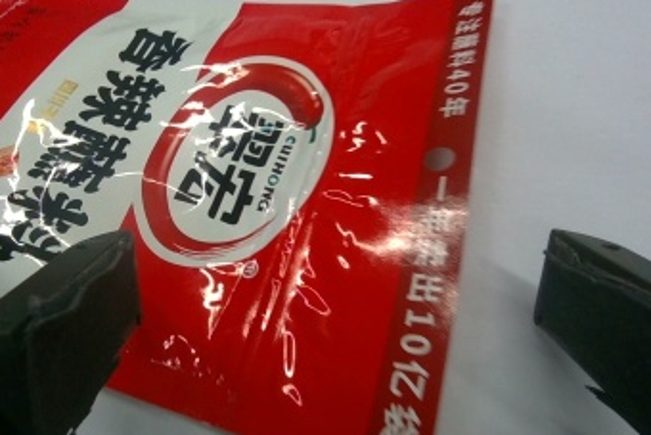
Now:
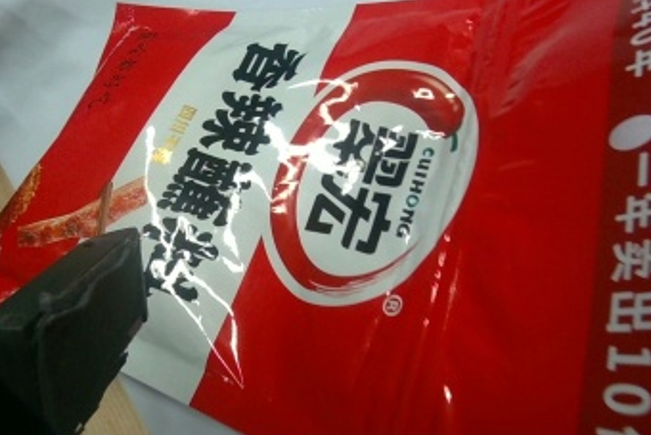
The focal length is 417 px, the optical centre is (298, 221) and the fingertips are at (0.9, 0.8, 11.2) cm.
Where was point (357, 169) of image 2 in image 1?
[228, 148]
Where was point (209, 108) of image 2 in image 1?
[92, 84]
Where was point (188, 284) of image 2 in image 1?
[54, 248]
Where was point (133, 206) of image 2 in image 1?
[0, 172]
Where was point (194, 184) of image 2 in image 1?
[69, 156]
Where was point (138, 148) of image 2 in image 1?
[12, 117]
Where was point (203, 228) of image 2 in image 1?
[74, 196]
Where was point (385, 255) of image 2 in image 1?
[247, 226]
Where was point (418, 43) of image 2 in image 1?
[292, 43]
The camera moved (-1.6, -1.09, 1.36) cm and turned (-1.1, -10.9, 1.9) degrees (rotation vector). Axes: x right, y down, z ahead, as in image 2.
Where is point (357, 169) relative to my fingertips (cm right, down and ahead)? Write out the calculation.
Same point in image 1: (228, 148)
Lens distortion: small
Corrected for the turn = (228, 148) rotated by (1.1, 10.9, -1.9) degrees = (305, 142)
Parallax in x = 305 - 357 = -52 px
Pixels from centre = 305 - 298 = 7 px
Depth = (focal length · move right - pixels from centre · move ahead) / parallax = (417 · (-1.6) - 7 · 1.36) / (-52) = (-667.2 - 9.52) / (-52) = -676.72 / (-52) = 13.0 cm
Right of the camera = (x - centre x) · depth / focal length = (357 - 298) · 13.0 / 417 = 1.8 cm
Down from the camera = (y - centre y) · depth / focal length = (169 - 221) · 13.0 / 417 = -1.6 cm
Offset = (right, down, depth) - fingertips = (1.8, -1.6, 13.0) - (0.9, 0.8, 11.2) = (0.9, -2.4, 1.8) cm
Between the fingers? no
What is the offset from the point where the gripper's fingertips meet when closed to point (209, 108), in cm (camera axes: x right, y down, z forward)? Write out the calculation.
Same point in image 1: (92, 84)
Lens distortion: small
Corrected for the turn = (92, 84) rotated by (1.1, 10.9, -1.9) degrees = (178, 90)
Parallax in x = 178 - 209 = -31 px
Pixels from centre = 178 - 298 = -120 px
Depth = (focal length · move right - pixels from centre · move ahead) / parallax = (417 · (-1.6) - (-120) · 1.36) / (-31) = (-667.2 - (-163.2)) / (-31) = -504 / (-31) = 16.3 cm
Right of the camera = (x - centre x) · depth / focal length = (209 - 298) · 16.3 / 417 = -3.5 cm
Down from the camera = (y - centre y) · depth / focal length = (108 - 221) · 16.3 / 417 = -4.4 cm
Offset = (right, down, depth) - fingertips = (-3.5, -4.4, 16.3) - (0.9, 0.8, 11.2) = (-4.4, -5.2, 5.1) cm
Between the fingers? no
